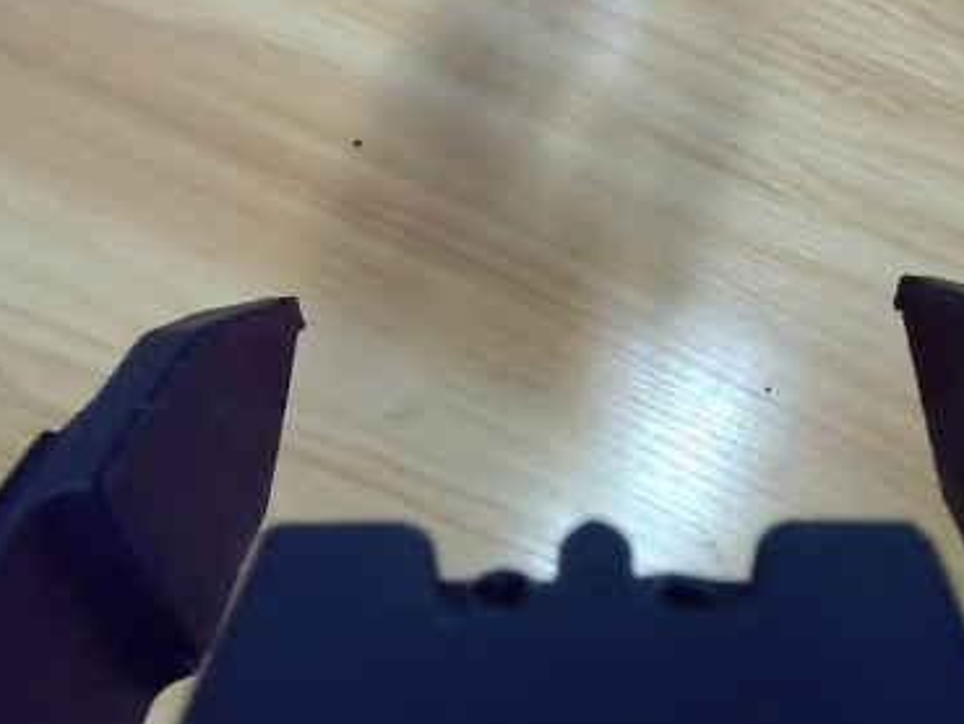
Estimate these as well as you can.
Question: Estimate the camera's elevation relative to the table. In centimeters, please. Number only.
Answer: 26.2

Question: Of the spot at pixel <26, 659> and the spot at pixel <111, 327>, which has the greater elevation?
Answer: spot at pixel <26, 659>

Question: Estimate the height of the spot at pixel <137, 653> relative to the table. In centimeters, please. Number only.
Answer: 18.3

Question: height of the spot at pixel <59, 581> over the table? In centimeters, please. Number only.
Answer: 19.3

